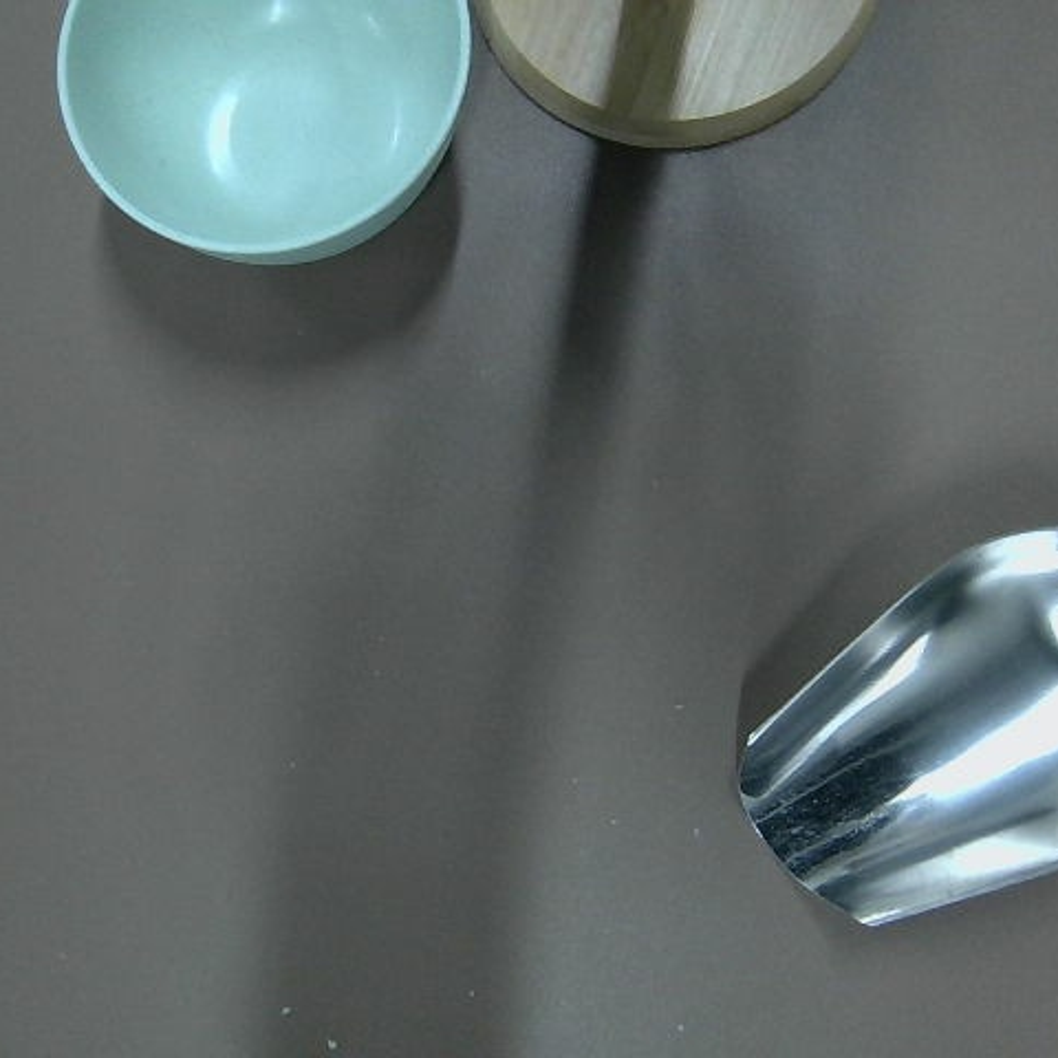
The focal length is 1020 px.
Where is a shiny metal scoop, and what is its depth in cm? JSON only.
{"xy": [968, 730], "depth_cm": 31.9}
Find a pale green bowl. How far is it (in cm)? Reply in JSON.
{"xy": [263, 111], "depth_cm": 37.2}
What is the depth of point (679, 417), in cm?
35.6
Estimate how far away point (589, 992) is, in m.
0.340
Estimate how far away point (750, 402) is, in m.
0.354
